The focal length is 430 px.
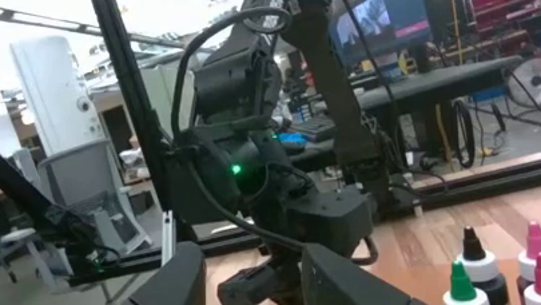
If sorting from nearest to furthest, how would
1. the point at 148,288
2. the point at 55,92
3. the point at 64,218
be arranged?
the point at 148,288 < the point at 64,218 < the point at 55,92

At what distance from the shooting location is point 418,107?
138.7cm

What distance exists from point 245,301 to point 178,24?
4.963 metres

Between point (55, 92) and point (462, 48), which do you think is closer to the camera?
point (55, 92)

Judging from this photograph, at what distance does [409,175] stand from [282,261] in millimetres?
584

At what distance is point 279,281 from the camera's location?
0.352m

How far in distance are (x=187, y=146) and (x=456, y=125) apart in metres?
1.716

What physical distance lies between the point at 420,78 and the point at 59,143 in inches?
129.62

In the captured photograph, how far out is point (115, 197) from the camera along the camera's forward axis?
2521mm

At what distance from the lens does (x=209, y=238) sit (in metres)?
0.863

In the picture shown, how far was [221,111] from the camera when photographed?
0.378 metres

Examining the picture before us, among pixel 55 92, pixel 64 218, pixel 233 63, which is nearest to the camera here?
pixel 233 63

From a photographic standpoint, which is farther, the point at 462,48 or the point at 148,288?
the point at 462,48

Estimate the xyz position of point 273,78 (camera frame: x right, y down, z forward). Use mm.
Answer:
(1, -64, 385)

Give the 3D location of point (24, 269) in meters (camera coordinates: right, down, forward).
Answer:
(-2.574, 1.220, 4.169)

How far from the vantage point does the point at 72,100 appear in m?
3.988

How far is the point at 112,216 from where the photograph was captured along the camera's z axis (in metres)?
2.450

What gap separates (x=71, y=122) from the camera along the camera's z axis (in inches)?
154.87

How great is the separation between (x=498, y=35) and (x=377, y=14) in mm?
3983

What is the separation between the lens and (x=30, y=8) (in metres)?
4.038

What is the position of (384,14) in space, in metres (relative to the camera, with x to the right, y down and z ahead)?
(0.316, -0.391, 1.314)

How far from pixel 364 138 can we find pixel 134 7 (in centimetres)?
468.9

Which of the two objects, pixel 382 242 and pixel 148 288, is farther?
pixel 382 242
